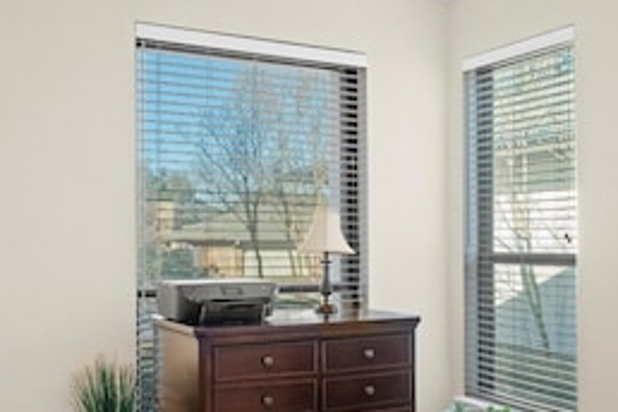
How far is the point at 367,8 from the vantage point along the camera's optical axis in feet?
14.7

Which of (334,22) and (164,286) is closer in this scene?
(164,286)

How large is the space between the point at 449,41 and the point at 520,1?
600mm

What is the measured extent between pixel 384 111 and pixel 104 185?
5.25 ft

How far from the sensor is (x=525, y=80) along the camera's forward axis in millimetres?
4215

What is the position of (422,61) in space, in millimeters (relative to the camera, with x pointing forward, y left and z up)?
(4627, -647, 816)

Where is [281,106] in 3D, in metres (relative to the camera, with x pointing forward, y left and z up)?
(4.26, 0.14, 0.51)

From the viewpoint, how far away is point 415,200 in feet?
15.0

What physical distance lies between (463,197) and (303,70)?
1.15 m

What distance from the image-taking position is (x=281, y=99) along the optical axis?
4.27 m

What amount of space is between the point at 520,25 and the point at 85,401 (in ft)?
9.17

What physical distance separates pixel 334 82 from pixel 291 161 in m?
0.52

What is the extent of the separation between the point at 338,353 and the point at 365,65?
1.69 m

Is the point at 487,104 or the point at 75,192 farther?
the point at 487,104

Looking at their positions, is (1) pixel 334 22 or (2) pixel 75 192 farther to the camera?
(1) pixel 334 22

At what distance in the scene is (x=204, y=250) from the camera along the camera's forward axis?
4.01 meters

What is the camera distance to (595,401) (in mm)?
3673

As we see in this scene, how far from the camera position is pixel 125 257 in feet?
12.4

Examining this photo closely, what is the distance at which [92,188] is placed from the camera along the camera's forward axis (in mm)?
3720

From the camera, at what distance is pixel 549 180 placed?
403 centimetres

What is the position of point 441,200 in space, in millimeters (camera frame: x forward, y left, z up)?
(4648, -764, 31)
